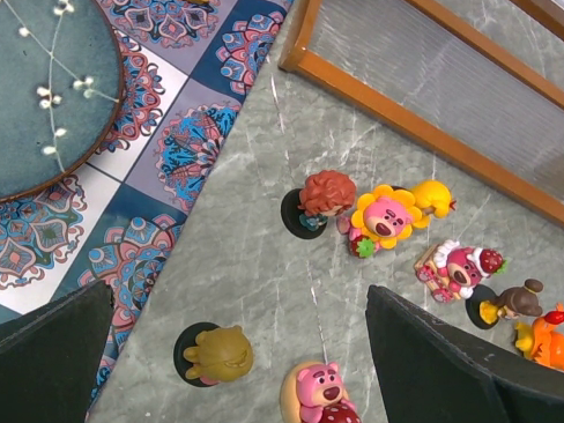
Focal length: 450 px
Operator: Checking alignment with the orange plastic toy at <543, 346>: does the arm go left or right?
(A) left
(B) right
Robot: (B) right
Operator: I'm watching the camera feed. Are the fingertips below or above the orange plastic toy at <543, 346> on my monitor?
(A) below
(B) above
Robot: (B) above
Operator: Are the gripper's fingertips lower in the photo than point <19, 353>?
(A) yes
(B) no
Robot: (B) no
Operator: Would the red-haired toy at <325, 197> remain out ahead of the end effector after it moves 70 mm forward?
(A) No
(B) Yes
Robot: (B) Yes
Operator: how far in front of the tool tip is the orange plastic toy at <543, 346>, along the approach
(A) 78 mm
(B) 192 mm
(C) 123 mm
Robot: (C) 123 mm
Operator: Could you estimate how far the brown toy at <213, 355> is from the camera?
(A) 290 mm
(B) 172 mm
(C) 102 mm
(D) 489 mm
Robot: (A) 290 mm
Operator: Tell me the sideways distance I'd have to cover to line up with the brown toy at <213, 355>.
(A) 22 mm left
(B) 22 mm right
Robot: (A) 22 mm left
